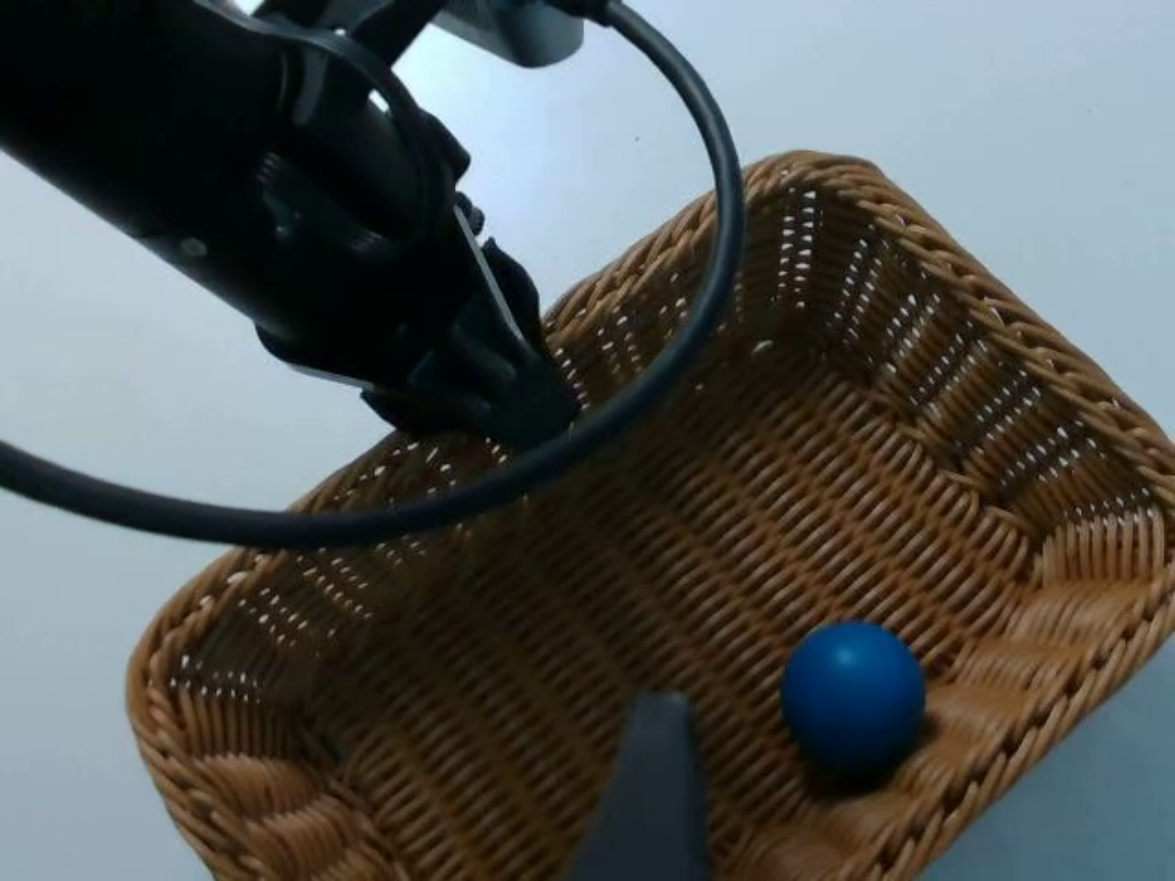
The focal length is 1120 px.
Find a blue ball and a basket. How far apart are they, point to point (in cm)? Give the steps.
Blue ball: pixel (854, 687), depth ≈ 33.5 cm
Basket: pixel (887, 448), depth ≈ 40.4 cm
Gap across the image ≈ 7.8 cm
Depth gap = 40.4 - 33.5 = 6.9 cm
Distance = √(gap across the image² + depth gap²) = √(7.8² + 6.9²) = 10.4 cm
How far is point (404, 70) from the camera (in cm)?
49.0
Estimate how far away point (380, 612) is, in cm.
39.1
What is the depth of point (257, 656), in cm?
36.6
